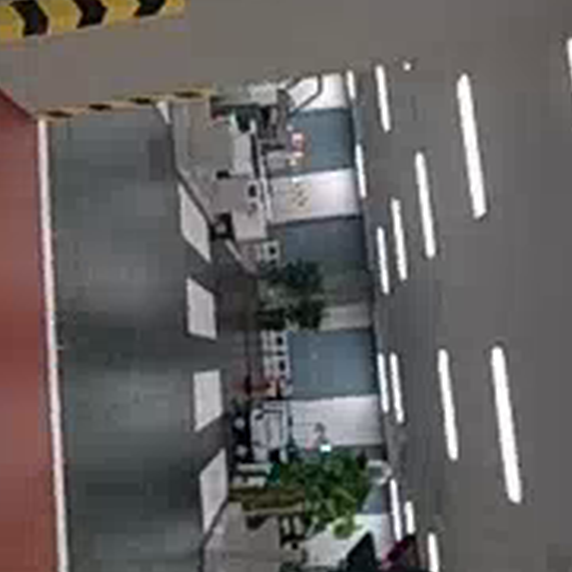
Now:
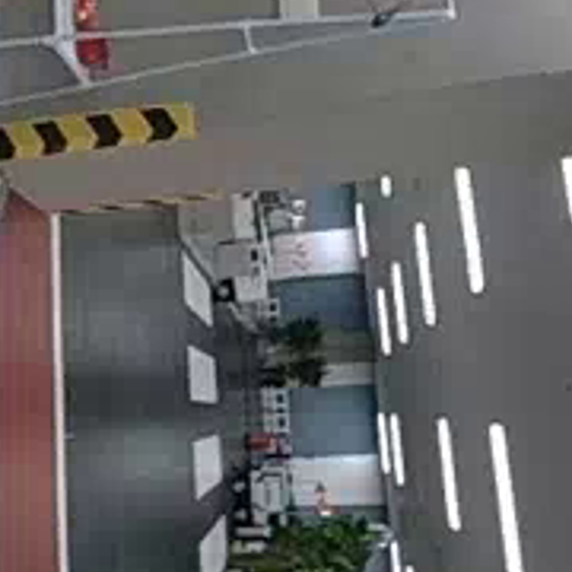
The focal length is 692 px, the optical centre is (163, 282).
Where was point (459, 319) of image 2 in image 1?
[459, 243]
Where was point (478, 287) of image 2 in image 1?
[480, 209]
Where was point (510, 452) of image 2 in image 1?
[509, 375]
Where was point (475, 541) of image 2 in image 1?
[473, 469]
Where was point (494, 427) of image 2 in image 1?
[494, 351]
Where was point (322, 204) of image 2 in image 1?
[321, 144]
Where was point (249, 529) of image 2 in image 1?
[250, 465]
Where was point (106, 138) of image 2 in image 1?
[90, 14]
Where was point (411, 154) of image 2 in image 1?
[411, 35]
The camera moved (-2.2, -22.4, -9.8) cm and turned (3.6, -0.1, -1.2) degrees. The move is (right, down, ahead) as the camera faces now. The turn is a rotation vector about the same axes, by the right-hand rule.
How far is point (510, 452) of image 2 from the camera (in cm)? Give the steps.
In image 1: (509, 375)
Lens distortion: small
Corrected for the turn = (509, 375) rotated by (-3.6, 0.1, 1.2) degrees = (512, 427)
Parallax in y = 427 − 452 = -25 px
Pixels from centre = 427 − 282 = 145 px
Depth = (focal length × move down − pixels from centre × move ahead) / parallax = (692 × (-22.4) − 145 × (-9.8)) / (-25) = (-15500.8 − (-1421)) / (-25) = -14079.8 / (-25) = 563.2 cm
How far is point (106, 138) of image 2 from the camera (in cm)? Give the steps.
In image 1: (90, 14)
Lens distortion: small
Corrected for the turn = (90, 14) rotated by (-3.6, 0.1, 1.2) degrees = (98, 62)
Parallax in y = 62 − 138 = -76 px
Pixels from centre = 62 − 282 = -220 px
Depth = (focal length × move down − pixels from centre × move ahead) / parallax = (692 × (-22.4) − (-220) × (-9.8)) / (-76) = (-15500.8 − 2156) / (-76) = -17656.8 / (-76) = 232.3 cm
